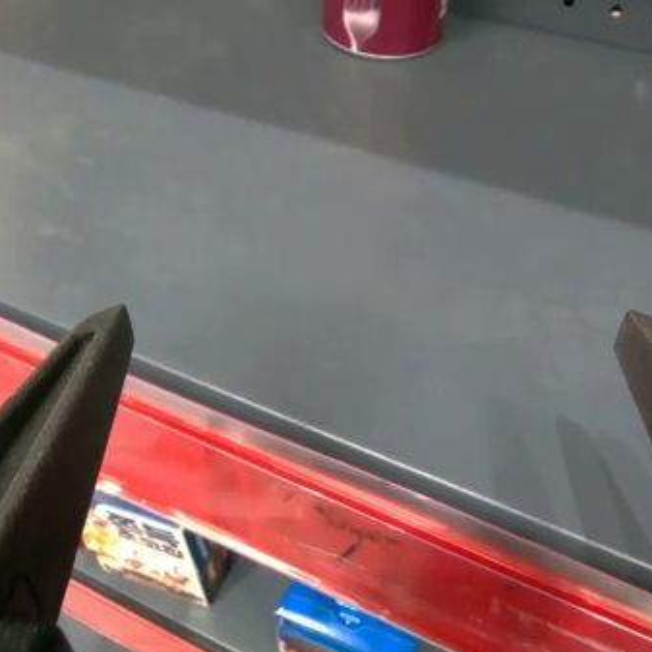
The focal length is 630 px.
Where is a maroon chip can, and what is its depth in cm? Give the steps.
Location: (382, 31)
Endpoints: (324, 29), (442, 29)
Span in the image = 442 - 324 = 118 px
Real span: about 6.2 cm
Depth = focal length * real span / span in the image = 630 * 6.2 / 118 = 33.1 cm
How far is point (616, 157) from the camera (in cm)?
25.8
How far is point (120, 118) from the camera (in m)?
0.274
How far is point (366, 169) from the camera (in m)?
0.249
